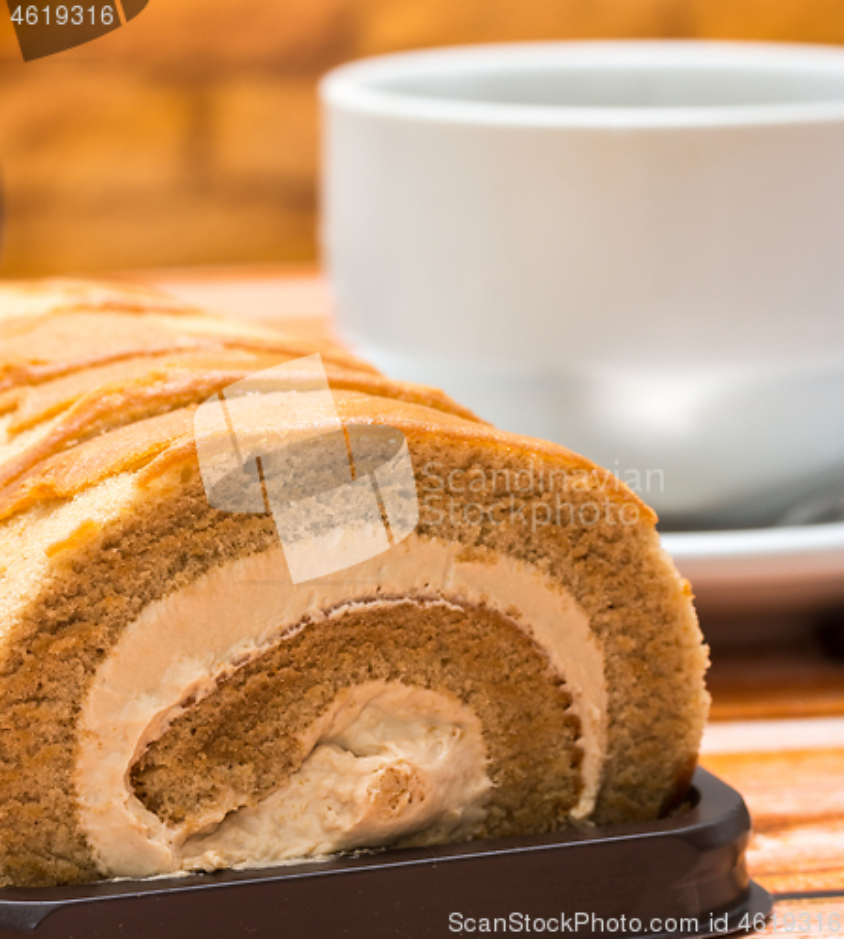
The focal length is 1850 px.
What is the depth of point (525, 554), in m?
0.20
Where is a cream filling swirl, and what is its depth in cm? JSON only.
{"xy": [344, 735], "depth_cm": 19.6}
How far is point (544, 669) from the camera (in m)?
0.20
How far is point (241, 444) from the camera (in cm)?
18.4
